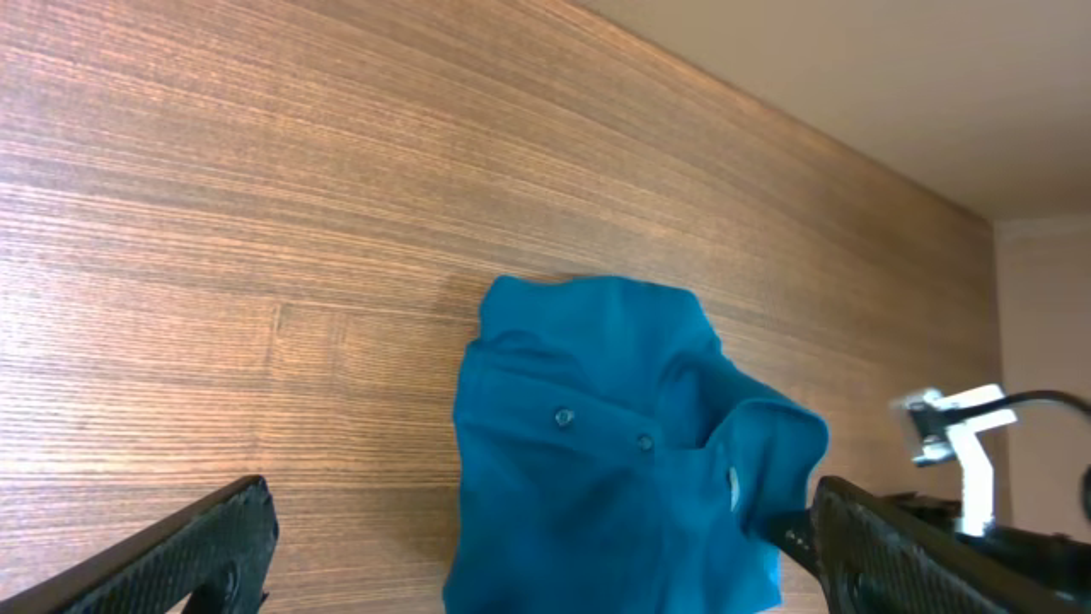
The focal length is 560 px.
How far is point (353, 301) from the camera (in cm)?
33.9
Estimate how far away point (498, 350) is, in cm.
37.0
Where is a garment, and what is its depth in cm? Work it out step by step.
Location: (638, 452)
Endpoints: (459, 445), (825, 445)
Apparent span = 825 - 459 = 366 px
Real span ≈ 25.7 cm
Depth = focal length · real span / apparent span = 560 · 25.7 / 366 = 39.3 cm
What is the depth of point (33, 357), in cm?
25.9
